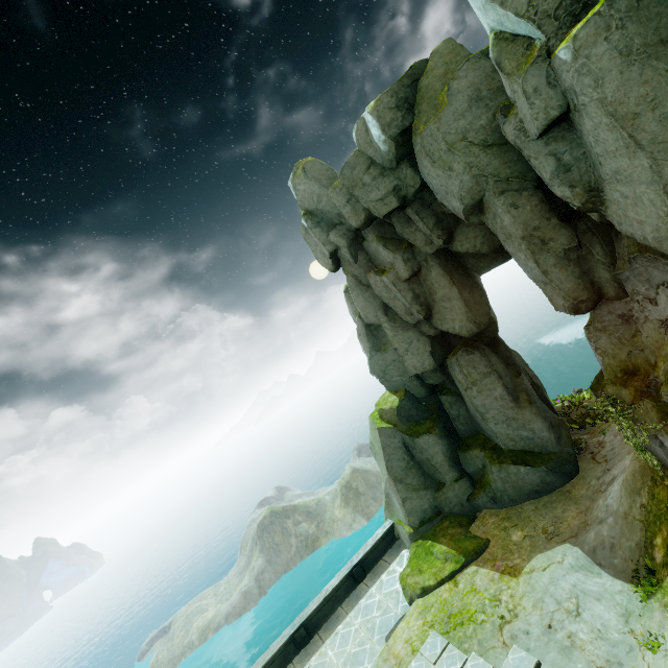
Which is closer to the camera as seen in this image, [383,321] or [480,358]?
[480,358]

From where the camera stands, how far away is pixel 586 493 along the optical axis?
499 inches

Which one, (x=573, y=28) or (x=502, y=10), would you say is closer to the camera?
(x=573, y=28)

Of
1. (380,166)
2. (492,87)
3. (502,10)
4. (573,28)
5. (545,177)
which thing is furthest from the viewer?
(380,166)

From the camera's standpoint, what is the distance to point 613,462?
40.8ft

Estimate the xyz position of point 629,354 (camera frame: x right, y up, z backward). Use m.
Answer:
(8.49, -0.58, -9.58)

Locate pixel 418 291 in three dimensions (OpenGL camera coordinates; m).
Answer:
(3.92, 1.97, -15.58)

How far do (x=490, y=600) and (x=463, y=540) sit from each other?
9.46ft

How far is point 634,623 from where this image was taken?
8.34 m

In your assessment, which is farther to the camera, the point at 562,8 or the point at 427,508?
the point at 427,508

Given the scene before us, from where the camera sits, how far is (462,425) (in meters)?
17.5

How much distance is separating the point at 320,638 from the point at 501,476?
1113cm

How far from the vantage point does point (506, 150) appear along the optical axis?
357 inches

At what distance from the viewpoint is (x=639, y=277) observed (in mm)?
8367

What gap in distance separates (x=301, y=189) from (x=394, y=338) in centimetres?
943

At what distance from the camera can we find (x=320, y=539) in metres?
47.1

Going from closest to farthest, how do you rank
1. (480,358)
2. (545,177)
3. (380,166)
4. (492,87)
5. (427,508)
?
(545,177) → (492,87) → (380,166) → (480,358) → (427,508)

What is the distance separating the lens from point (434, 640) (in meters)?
11.0

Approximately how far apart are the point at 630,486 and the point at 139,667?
67.3 m

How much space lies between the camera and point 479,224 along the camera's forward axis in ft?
37.6

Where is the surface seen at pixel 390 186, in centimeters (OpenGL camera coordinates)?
(222, 576, -1303)

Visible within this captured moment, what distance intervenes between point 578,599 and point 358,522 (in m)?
40.0

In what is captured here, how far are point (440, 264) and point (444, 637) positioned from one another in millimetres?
13611
